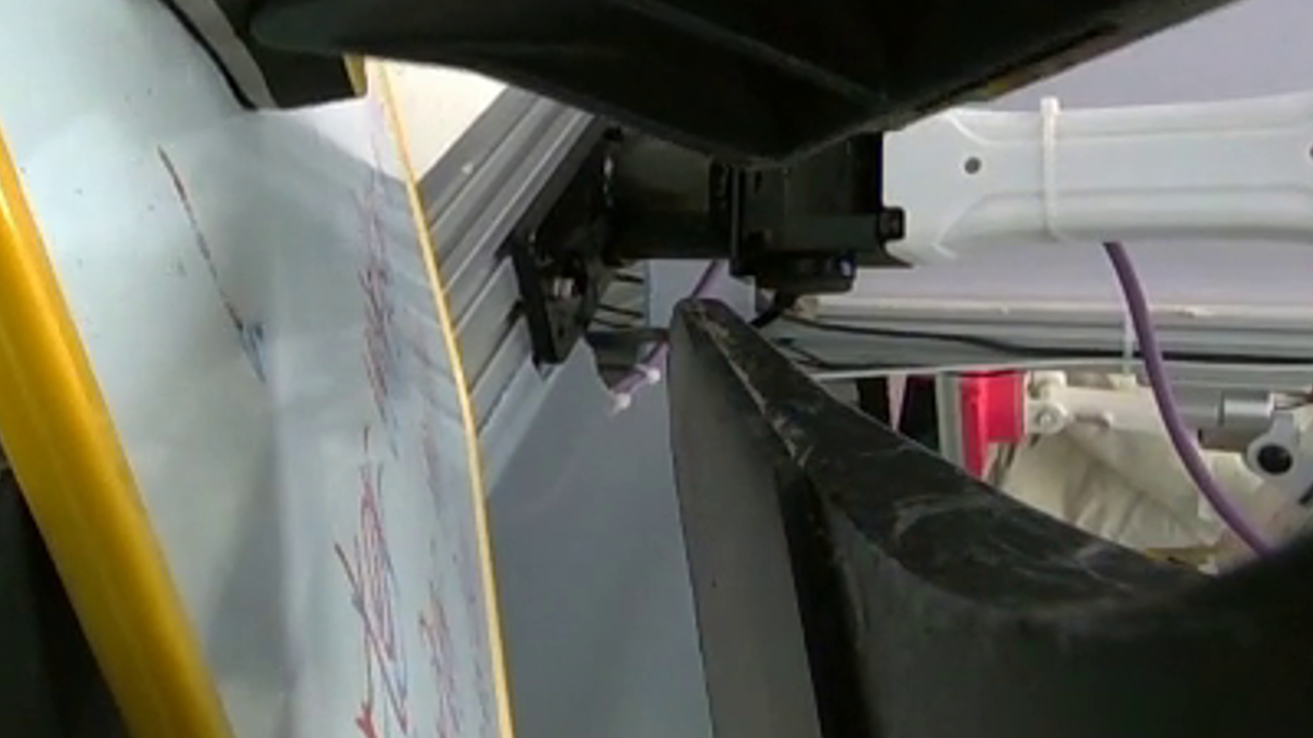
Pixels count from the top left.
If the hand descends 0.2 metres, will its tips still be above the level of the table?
No.

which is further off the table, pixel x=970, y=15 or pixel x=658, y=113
Pixel x=970, y=15.

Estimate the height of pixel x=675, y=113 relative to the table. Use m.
0.175 metres.

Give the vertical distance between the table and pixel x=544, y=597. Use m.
0.000 metres.

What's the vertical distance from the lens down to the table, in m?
0.225 metres.

